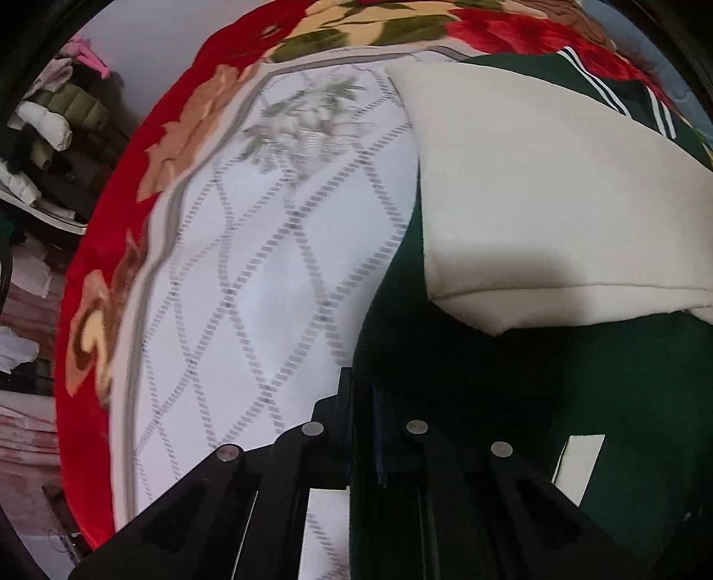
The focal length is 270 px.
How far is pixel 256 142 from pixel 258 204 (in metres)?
0.099

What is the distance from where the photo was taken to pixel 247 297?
200 mm

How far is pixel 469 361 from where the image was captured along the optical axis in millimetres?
121

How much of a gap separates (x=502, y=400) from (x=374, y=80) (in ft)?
1.049

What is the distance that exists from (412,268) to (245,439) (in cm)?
16.3

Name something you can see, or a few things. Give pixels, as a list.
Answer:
- cream sleeve (556,200)
- white diamond-pattern cover (249,277)

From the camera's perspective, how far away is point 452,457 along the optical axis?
0.062 m

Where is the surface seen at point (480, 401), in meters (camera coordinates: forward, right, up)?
(0.114, 0.059, -0.048)

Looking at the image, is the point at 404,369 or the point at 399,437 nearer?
the point at 399,437

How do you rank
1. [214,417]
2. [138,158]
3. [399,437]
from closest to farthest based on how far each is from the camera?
[399,437], [214,417], [138,158]

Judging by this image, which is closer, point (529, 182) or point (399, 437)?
point (399, 437)

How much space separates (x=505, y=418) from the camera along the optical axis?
0.109 m

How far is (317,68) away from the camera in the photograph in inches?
11.08

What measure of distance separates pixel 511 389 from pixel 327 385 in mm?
104

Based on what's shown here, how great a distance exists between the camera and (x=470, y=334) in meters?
0.124

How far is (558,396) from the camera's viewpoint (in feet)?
0.342

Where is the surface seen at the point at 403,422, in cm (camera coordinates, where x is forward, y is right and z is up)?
(8.2, 1.6, -4.0)

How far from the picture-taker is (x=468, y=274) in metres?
0.122
